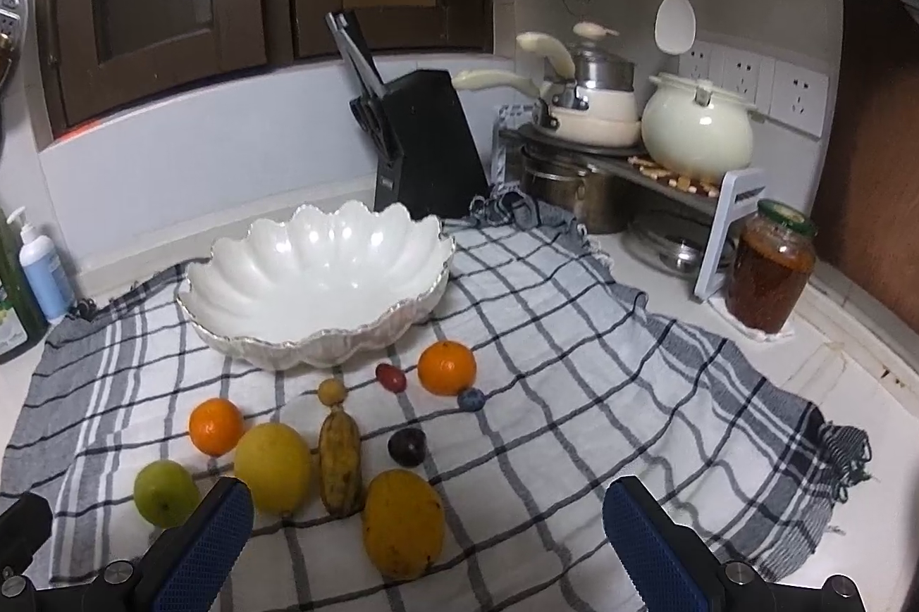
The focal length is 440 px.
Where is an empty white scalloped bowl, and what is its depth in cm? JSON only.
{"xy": [315, 285], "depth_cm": 50.0}
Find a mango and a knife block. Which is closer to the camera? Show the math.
Mango: pixel (404, 522), depth ≈ 23.5 cm
Knife block: pixel (421, 141), depth ≈ 53.3 cm
Depths: 23.5 < 53.3
Answer: mango
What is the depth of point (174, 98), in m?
0.457
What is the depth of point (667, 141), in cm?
43.9
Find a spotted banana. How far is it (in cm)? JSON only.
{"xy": [340, 463], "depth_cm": 27.7}
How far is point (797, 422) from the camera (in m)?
0.300
